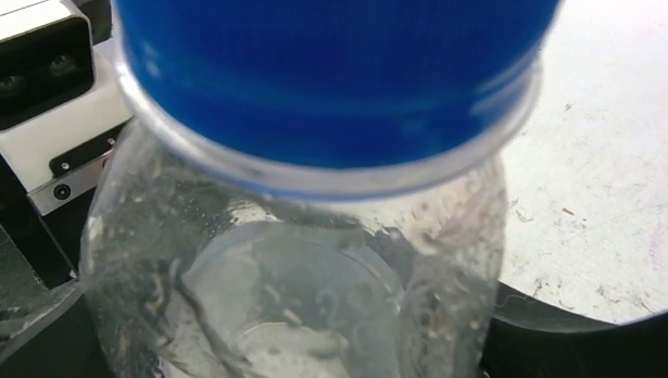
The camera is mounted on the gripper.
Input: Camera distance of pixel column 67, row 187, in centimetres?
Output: 18.0 cm
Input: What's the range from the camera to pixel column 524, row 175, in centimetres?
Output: 52.8 cm
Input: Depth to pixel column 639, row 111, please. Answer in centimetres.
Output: 52.7 cm
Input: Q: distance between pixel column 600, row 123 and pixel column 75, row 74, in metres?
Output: 0.540 m
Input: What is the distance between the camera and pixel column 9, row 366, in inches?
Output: 1.6 in
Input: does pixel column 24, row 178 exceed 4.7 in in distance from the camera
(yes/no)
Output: yes
